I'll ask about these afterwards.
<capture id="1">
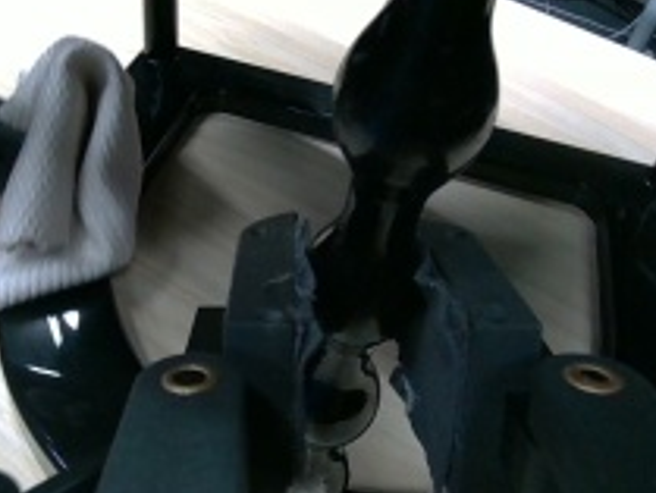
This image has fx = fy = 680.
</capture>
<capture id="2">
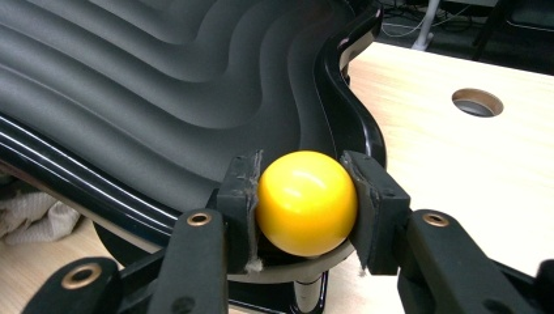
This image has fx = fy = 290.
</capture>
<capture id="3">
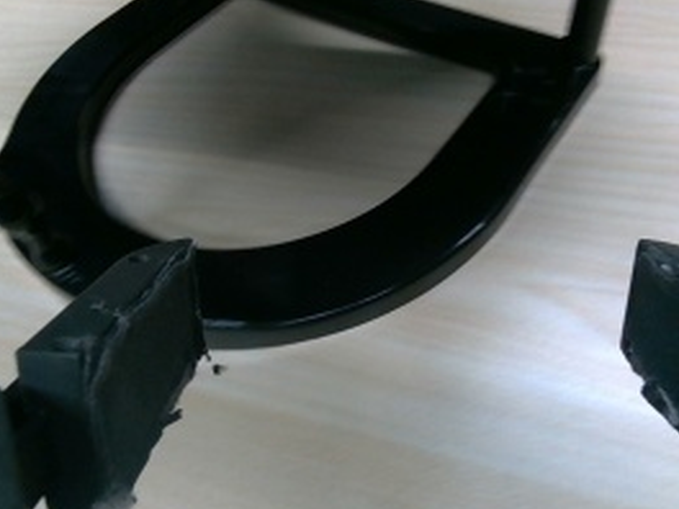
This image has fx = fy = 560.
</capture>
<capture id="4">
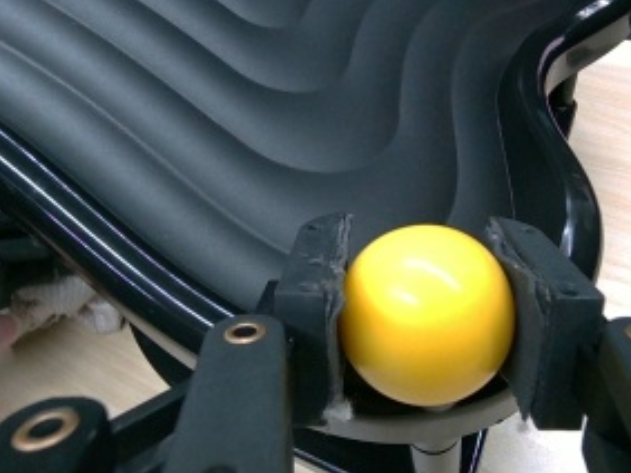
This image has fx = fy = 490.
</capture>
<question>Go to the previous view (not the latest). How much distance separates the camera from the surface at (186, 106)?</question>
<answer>Somewhere near 30.1 centimetres.</answer>
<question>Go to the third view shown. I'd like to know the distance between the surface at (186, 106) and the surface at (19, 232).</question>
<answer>My estimate is 11.8 centimetres.</answer>
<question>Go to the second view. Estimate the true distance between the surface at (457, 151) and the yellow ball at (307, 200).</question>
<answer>approx 24.9 centimetres</answer>
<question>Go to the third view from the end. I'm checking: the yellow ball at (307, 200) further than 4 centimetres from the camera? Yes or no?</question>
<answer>Yes.</answer>
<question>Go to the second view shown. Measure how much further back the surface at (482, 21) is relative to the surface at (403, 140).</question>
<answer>137.2 centimetres behind.</answer>
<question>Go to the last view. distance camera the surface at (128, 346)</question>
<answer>25.9 centimetres.</answer>
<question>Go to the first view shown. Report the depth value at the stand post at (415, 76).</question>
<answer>It's 7.4 centimetres away.</answer>
